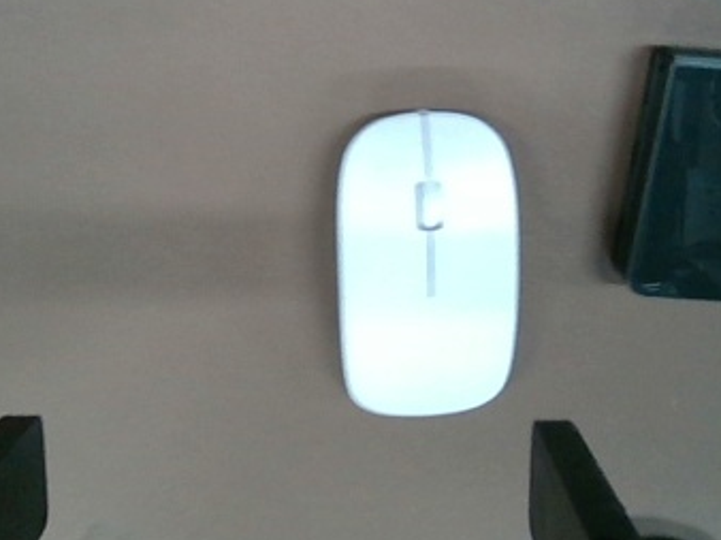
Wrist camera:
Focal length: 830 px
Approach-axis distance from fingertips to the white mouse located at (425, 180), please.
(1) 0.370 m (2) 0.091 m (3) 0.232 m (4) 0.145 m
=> (2) 0.091 m
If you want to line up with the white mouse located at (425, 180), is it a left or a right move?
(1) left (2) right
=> (2) right
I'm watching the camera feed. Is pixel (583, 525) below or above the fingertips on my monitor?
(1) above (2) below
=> (2) below
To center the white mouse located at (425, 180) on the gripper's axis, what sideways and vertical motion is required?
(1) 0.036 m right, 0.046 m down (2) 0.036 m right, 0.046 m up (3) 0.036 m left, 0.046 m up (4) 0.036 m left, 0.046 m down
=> (2) 0.036 m right, 0.046 m up
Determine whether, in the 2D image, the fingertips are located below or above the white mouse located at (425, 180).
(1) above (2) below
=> (2) below
